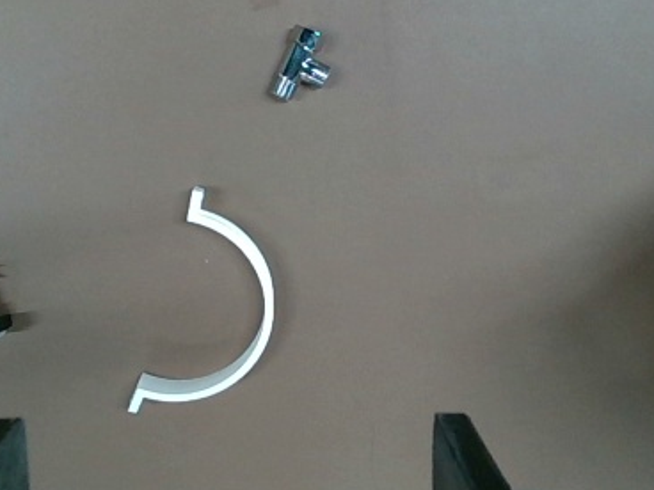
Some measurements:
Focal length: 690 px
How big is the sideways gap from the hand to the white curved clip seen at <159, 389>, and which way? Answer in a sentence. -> Measured sideways from the fingers, the position of the white curved clip seen at <159, 389> is 8.9 centimeters to the left.
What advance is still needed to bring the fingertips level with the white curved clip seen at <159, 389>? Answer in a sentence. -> Looking down the gripper's axis, the fingertips are behind the white curved clip seen at <159, 389> by 39.3 centimeters.
